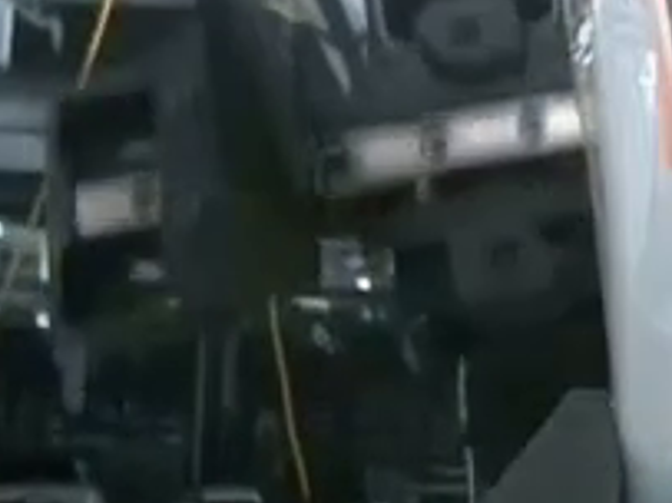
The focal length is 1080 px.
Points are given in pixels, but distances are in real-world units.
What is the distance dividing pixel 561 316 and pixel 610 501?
15.7cm

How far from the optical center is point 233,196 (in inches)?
8.26

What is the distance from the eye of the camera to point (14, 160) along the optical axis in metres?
5.296

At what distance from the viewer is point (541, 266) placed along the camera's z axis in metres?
0.220

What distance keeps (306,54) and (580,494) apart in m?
0.152

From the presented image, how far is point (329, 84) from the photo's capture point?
21.7 cm

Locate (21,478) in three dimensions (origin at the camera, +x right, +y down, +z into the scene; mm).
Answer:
(-1215, 905, 4623)

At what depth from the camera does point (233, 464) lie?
15.154 feet

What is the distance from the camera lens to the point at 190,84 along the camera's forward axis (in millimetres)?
219

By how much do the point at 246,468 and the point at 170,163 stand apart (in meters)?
4.483

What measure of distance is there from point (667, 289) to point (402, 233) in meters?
0.136

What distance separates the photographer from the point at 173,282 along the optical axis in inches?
8.89

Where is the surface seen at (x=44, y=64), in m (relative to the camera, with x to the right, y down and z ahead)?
(-1.309, -0.872, 5.352)

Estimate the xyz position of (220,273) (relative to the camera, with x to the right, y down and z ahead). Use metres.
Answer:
(-0.020, 0.004, 0.209)

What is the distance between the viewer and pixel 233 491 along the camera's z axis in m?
4.561

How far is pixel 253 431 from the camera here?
4.661m

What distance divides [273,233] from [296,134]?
0.066ft
